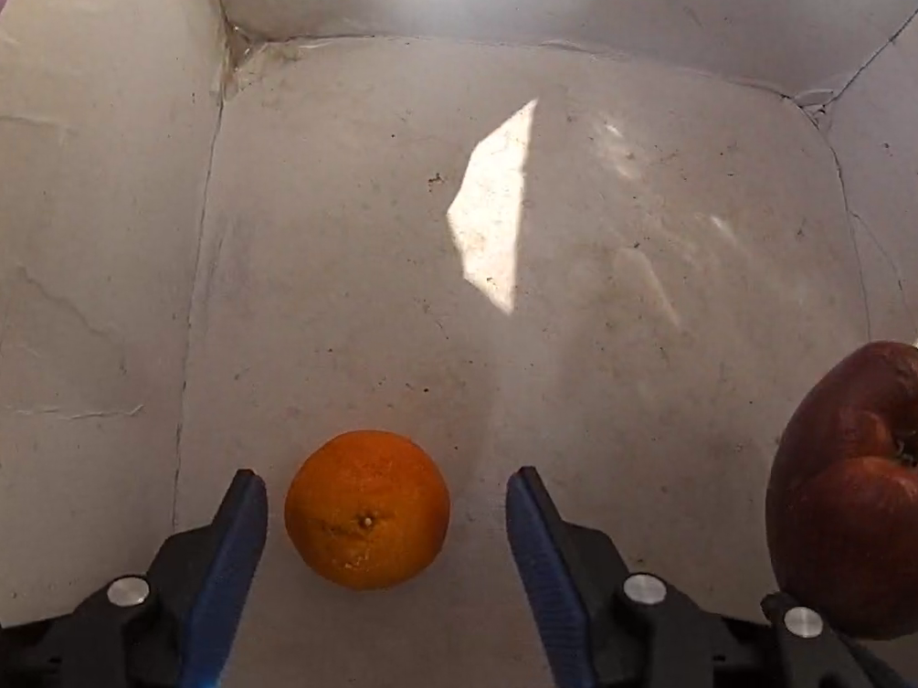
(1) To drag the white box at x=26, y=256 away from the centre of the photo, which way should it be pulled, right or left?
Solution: Left.
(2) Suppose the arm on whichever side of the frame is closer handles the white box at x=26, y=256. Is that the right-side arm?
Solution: No.
